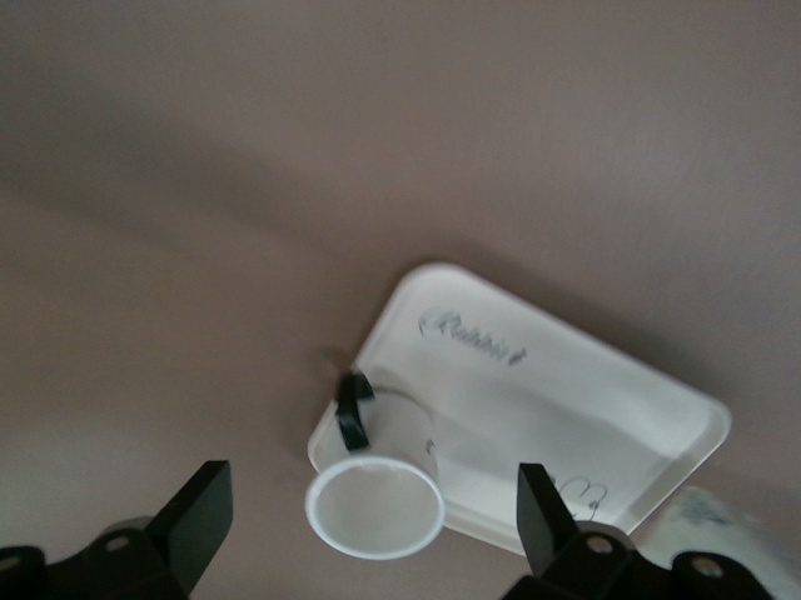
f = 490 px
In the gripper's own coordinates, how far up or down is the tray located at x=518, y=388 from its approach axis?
2.4 centimetres down
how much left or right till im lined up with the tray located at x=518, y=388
10.2 centimetres to the right
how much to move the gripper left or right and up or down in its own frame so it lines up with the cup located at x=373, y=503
1.4 centimetres to the left / 11.3 centimetres down
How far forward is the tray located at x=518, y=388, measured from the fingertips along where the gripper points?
22.4 centimetres
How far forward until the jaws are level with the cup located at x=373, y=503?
20.9 centimetres
